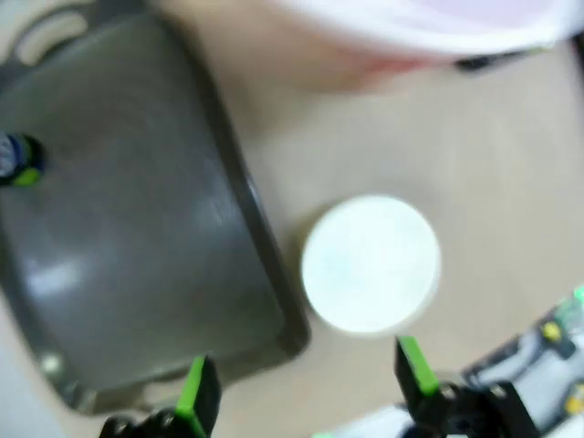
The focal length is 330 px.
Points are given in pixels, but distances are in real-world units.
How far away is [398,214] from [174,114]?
0.204m

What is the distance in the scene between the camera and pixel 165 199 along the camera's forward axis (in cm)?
27.1

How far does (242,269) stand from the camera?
287mm

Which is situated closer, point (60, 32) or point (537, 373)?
point (60, 32)

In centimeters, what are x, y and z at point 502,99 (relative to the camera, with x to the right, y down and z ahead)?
(23.4, -13.9, 29.8)

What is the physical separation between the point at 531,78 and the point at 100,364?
23.16 inches

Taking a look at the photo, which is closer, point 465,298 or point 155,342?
point 155,342

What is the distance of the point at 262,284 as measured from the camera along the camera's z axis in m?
0.290

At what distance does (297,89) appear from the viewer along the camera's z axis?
0.902 feet

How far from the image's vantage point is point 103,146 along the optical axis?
25.8 centimetres

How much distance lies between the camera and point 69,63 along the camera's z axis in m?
0.243

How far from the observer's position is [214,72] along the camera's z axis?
0.870 ft

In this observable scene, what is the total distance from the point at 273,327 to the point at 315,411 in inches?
4.57

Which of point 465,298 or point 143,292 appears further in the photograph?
point 465,298

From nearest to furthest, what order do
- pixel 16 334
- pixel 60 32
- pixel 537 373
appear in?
pixel 60 32
pixel 16 334
pixel 537 373

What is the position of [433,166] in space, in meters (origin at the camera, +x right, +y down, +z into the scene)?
(0.138, -0.056, 0.298)

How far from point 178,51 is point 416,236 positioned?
260 mm

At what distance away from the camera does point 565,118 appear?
312 millimetres

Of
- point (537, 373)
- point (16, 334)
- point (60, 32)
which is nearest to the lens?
point (60, 32)

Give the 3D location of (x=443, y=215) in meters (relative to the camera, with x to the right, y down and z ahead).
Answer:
(0.150, -0.008, 0.305)

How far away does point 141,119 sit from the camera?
260 millimetres

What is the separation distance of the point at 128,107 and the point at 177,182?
3.33 inches

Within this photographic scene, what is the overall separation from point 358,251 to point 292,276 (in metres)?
0.071
